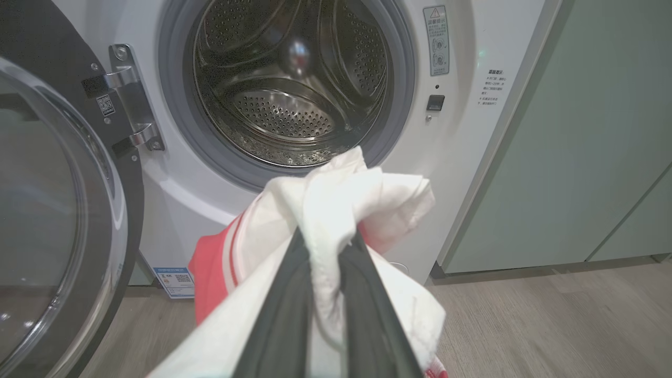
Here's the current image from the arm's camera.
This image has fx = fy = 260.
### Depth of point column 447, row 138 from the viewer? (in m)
0.386

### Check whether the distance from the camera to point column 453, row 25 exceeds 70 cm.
no

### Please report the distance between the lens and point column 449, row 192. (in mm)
441

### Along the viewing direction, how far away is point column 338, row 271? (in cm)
7.7

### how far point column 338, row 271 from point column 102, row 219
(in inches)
10.4

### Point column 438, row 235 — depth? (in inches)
20.1

